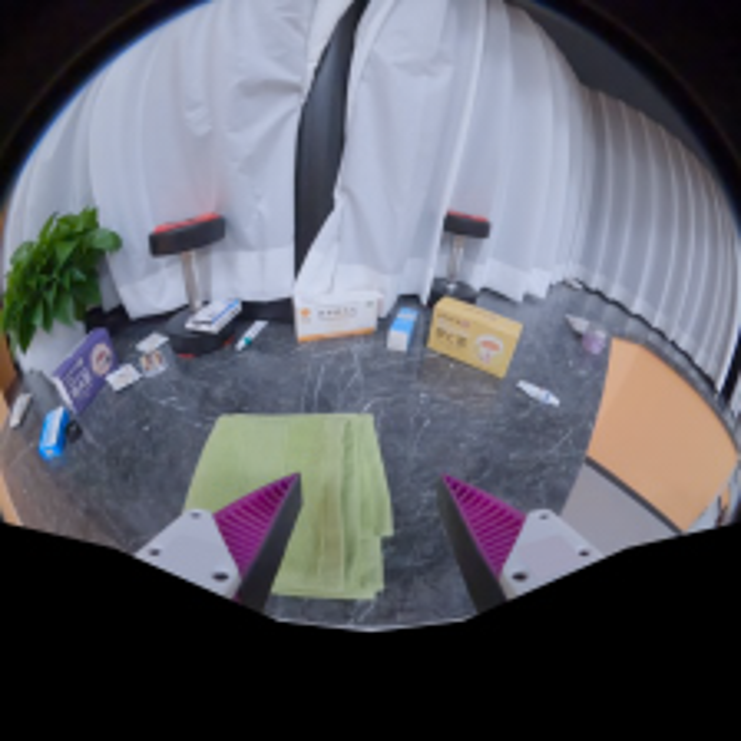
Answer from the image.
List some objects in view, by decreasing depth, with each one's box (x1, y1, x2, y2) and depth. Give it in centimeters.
small purple cup: [582, 327, 609, 354]; 65.7 cm
white and orange box: [294, 291, 380, 344]; 59.0 cm
blue and white box: [387, 308, 420, 351]; 56.1 cm
yellow box: [427, 298, 523, 377]; 52.4 cm
white tube: [516, 380, 559, 407]; 49.7 cm
blue and white box: [185, 298, 241, 334]; 48.0 cm
green towel: [185, 414, 394, 599]; 26.4 cm

